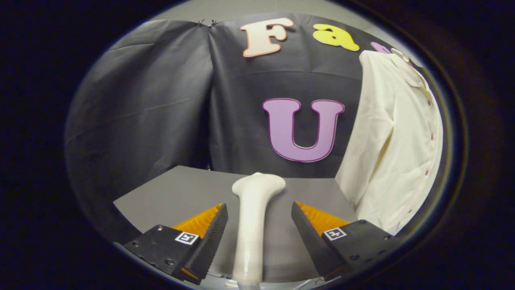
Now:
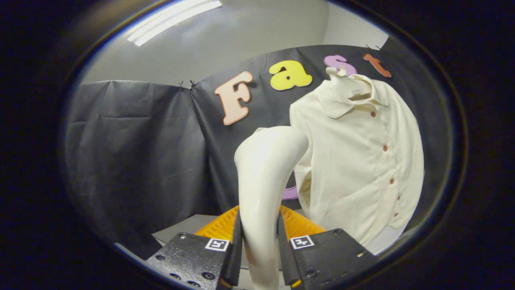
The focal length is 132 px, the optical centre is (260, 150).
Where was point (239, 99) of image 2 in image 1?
[271, 36]
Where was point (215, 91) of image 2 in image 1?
[242, 27]
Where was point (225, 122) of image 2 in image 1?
[245, 54]
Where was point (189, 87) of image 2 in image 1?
[208, 24]
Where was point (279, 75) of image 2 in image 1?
[324, 32]
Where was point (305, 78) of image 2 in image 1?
[352, 45]
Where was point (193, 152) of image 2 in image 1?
[193, 82]
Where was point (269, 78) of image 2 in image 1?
[312, 31]
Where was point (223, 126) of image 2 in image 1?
[241, 57]
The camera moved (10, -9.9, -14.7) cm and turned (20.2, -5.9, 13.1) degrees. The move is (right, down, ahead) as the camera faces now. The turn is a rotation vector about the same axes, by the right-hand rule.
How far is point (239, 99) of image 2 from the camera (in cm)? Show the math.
Same point in image 1: (271, 36)
Lens distortion: too large to triangulate
Depth by eye ~ 68.8 cm
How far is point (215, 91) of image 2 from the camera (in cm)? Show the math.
Same point in image 1: (242, 27)
Lens distortion: too large to triangulate
Depth by eye ~ 73.8 cm
